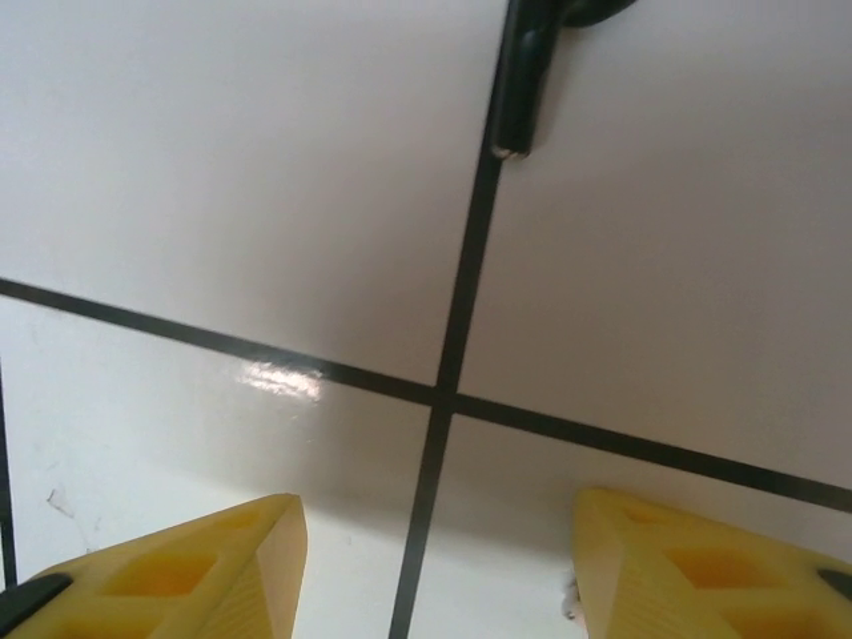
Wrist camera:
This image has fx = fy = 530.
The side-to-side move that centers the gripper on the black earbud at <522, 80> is 0.011 metres to the right.
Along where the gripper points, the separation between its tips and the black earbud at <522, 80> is 0.011 metres.
